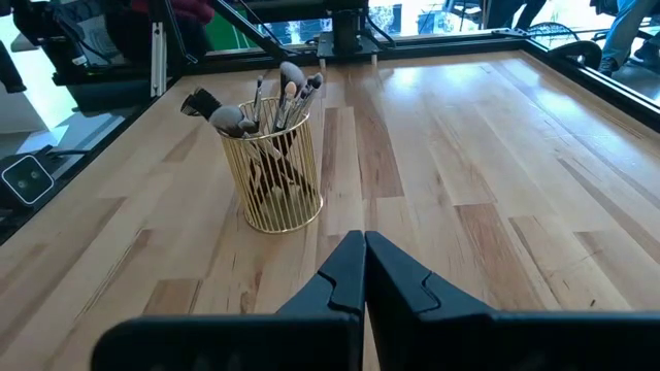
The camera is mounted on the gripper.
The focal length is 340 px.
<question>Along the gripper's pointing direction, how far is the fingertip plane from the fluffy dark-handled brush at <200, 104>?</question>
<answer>Approximately 16.6 centimeters.</answer>
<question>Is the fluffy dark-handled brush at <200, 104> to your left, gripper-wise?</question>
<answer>Yes.</answer>
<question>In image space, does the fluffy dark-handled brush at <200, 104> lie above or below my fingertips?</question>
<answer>Above.</answer>
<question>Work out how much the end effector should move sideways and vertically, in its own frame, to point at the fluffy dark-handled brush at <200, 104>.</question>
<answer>Left 11.6 centimeters / up 2.5 centimeters.</answer>
